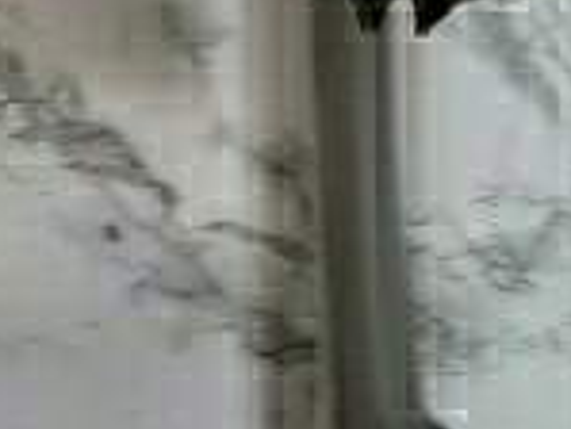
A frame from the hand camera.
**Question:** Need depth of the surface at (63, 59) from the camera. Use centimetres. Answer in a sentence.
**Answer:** Measured from the camera, the surface at (63, 59) is 24.3 centimeters away.

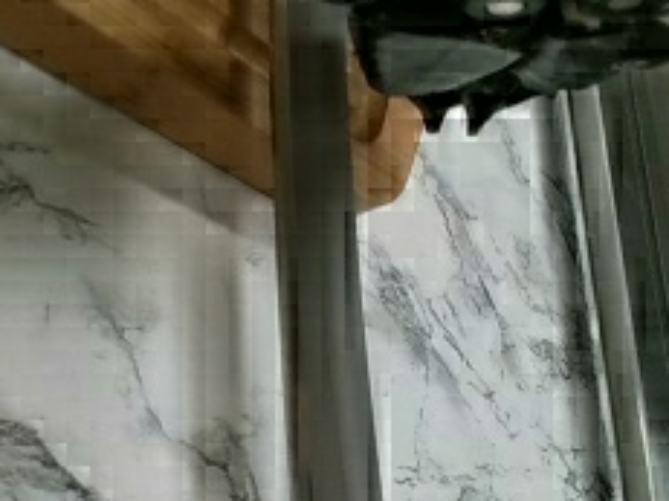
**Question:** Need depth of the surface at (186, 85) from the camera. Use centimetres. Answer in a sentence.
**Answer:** Measured from the camera, the surface at (186, 85) is 18.8 centimeters away.

